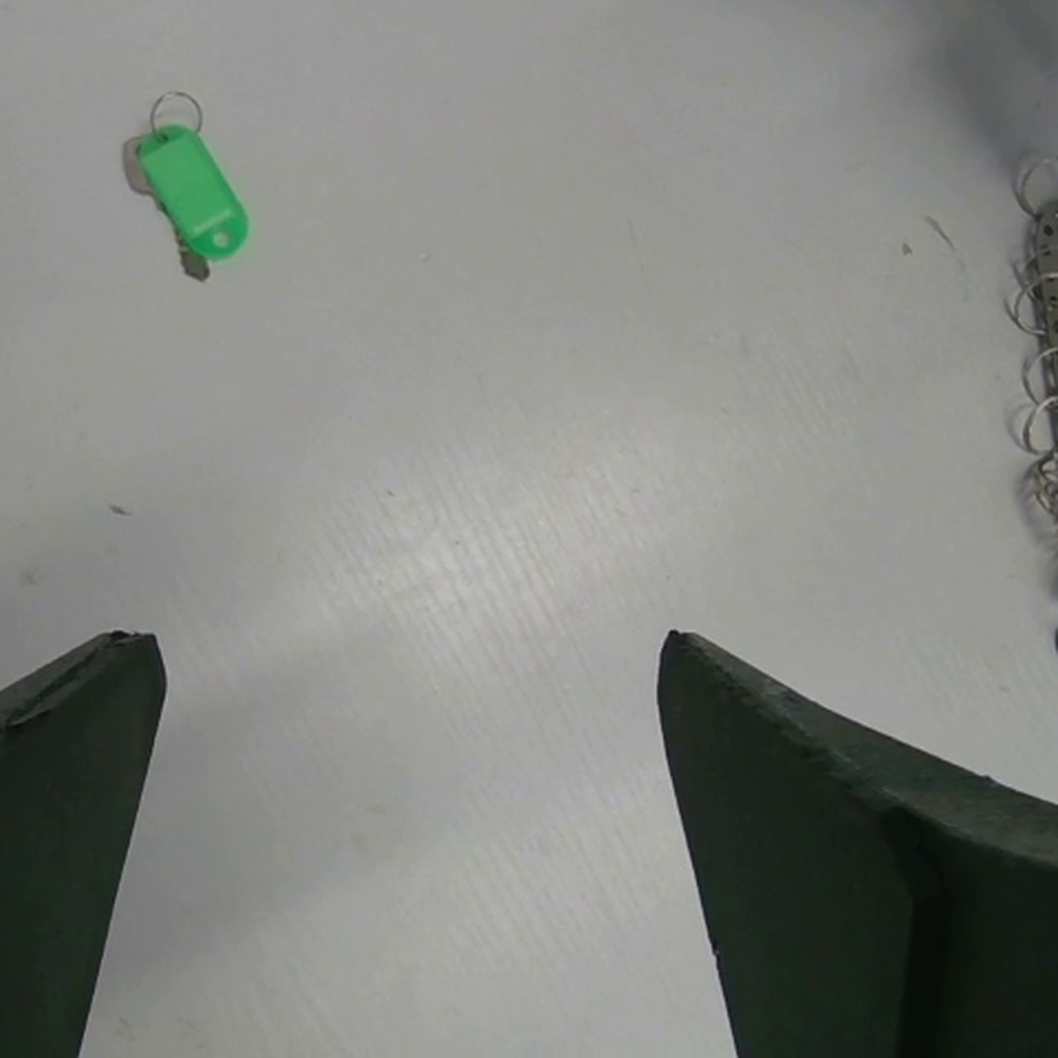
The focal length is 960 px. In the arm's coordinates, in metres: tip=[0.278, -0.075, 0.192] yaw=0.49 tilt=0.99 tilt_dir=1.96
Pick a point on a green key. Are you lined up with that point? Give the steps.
Green key: pixel (190, 186)
Spot straight below the gripper: (333, 645)
Gap right in the image ≈ -0.050 m
Gap up in the image ≈ 0.153 m
Image right, in the arm's axes = (cos(yaw), sin(yaw)) = (cos(0.49), sin(0.49)) = (0.882, 0.471)
Image up, in the arm's axes = (-sin(yaw), cos(yaw)) = (-0.471, 0.882)
Move = gap right * image right + gap up * image up = -0.050 * (0.882, 0.471) + 0.153 * (-0.471, 0.882) = (-0.116, 0.111) m
Target = tip + move = (0.278, -0.075) + (-0.116, 0.111) = (0.162, 0.036) m
Length of the move = sqrt((-0.116)^2 + 0.111^2) = 0.161 m
Lined up (within 0.02 m)? 0.161 >= 0.02, so no
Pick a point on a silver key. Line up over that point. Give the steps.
Silver key: pixel (197, 265)
Spot straight below the gripper: (333, 645)
Gap right in the image ≈ -0.048 m
Gap up in the image ≈ 0.127 m
Image right, in the arm's axes = (cos(yaw), sin(yaw)) = (cos(0.49), sin(0.49)) = (0.882, 0.471)
Image up, in the arm's axes = (-sin(yaw), cos(yaw)) = (-0.471, 0.882)
Move = gap right * image right + gap up * image up = -0.048 * (0.882, 0.471) + 0.127 * (-0.471, 0.882) = (-0.102, 0.089) m
Target = tip + move = (0.278, -0.075) + (-0.102, 0.089) = (0.176, 0.014) m
Length of the move = sqrt((-0.102)^2 + 0.089^2) = 0.135 m
Lined up already (within 0.02 m)? 0.135 >= 0.02, so no
